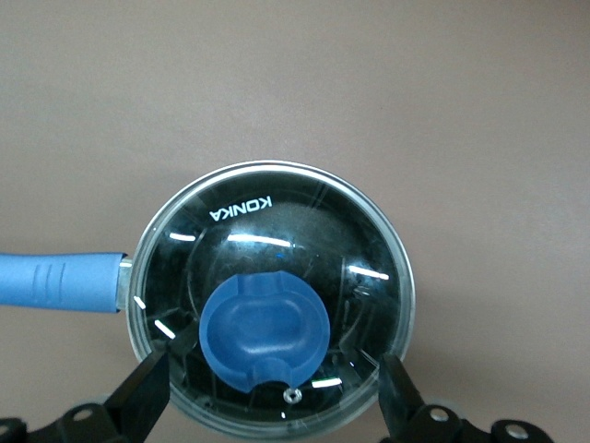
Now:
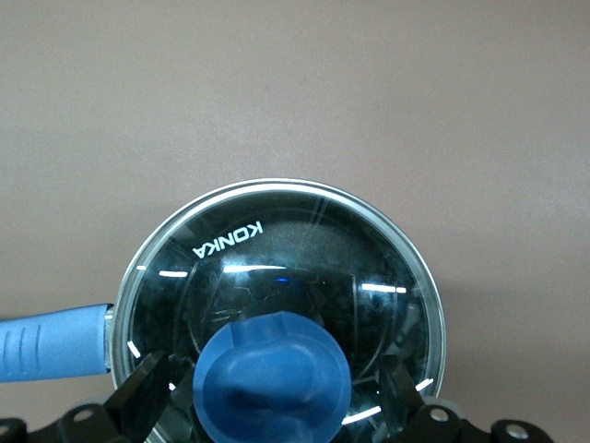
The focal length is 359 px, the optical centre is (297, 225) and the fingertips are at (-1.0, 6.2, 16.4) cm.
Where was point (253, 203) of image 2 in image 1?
[266, 180]
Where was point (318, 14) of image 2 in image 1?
[338, 16]
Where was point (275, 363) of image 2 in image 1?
[269, 313]
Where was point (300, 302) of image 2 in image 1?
[293, 268]
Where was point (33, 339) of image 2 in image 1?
[58, 274]
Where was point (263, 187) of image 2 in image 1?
[274, 168]
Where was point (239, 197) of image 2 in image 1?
[255, 173]
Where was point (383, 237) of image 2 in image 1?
[372, 225]
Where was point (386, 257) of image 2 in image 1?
[372, 243]
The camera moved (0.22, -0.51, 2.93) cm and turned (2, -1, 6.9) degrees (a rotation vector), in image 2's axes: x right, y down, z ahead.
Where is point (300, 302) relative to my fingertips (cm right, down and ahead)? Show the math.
In image 1: (293, 268)
Lens distortion: small
Without the rotation = (293, 268) rotated by (-2, 1, -6.9) degrees = (305, 281)
Disparity in y = 281 - 302 = -21 px
Pixels from centre = 281 - 225 = 56 px
Depth = (focal length × move down - pixels from centre × move ahead) / disparity = (359 × (-0.51) - 56 × 2.93) / (-21) = (-183.09 - 164.08) / (-21) = -347.17 / (-21) = 16.5 cm
Right of the camera = (x - centre x) × depth / focal length = (300 - 297) × 16.5 / 359 = 0.1 cm
Down from the camera = (y - centre y) × depth / focal length = (302 - 225) × 16.5 / 359 = 3.5 cm
From the fingertips = (right, down, depth) - fingertips = (0.1, 3.5, 16.5) - (-1.0, 6.2, 16.4) = (1.1, -2.7, 0.1) cm
Is that point where the fingertips would close? no
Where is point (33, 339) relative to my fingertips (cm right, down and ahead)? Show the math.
In image 1: (58, 274)
Lens distortion: small
Without the rotation = (58, 274) rotated by (-2, 1, -6.9) degrees = (74, 314)
Disparity in x = 74 - 33 = 41 px
Pixels from centre = 74 - 297 = -223 px
Depth = (focal length × move right - pixels from centre × move ahead) / disparity = (359 × 0.22 - (-223) × 2.93) / 41 = (78.98 - (-653.39)) / 41 = 732.37 / 41 = 17.9 cm
Right of the camera ≈ -13.4 cm
Down from the camera ≈ 5.7 cm
From the fingertips = (right, down, depth) - fingertips = (-13.4, 5.7, 17.9) - (-1.0, 6.2, 16.4) = (-12.4, -0.5, 1.5) cm
Is that point where the fingertips would close? no
